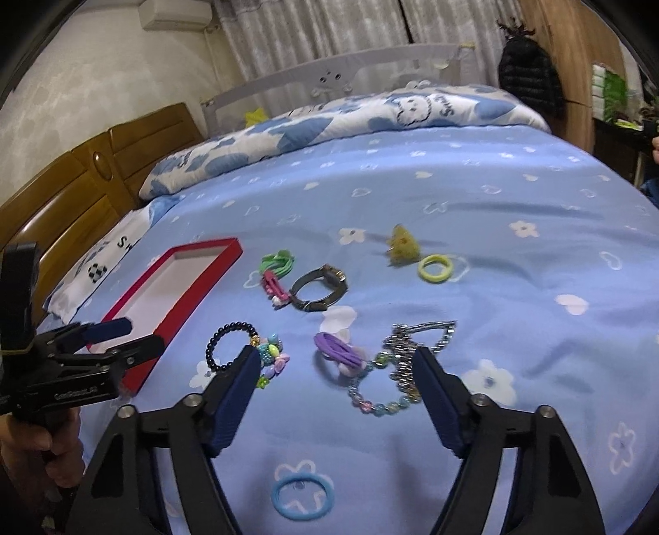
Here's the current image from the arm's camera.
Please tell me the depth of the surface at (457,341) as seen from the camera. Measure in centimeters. I'd estimate 18.5 centimeters.
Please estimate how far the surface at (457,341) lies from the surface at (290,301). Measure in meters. It's about 0.177 meters.
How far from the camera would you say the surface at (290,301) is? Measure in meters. 0.278 meters, roughly.
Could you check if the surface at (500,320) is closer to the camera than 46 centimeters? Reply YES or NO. YES.
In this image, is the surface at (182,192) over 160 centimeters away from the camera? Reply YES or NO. NO.
